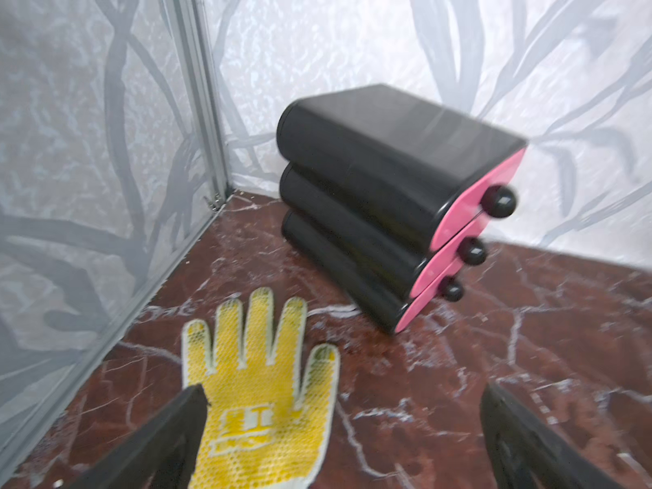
The separation between the fingertips and the black knob seen at (499, 199) measures 21.9 cm.
For the fingertips to be even with the yellow glove seen at (265, 437), the arm must advance 7.2 cm.
Relative to the end effector, the yellow glove seen at (265, 437) falls on the left.
